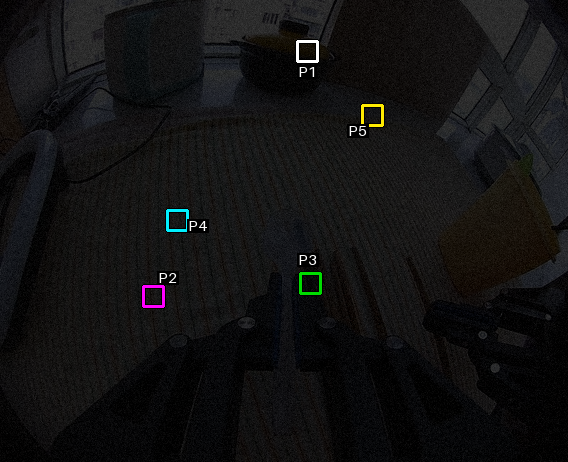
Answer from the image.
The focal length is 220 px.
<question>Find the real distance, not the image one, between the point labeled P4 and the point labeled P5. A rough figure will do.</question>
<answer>38 cm</answer>
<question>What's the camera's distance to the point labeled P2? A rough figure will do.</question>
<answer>12 cm</answer>
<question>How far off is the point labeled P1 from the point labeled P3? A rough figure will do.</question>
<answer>32 cm</answer>
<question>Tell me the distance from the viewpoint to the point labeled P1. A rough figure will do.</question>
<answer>25 cm</answer>
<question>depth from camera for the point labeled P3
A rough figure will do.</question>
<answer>16 cm</answer>
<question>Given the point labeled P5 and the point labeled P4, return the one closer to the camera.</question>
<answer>the point labeled P4</answer>
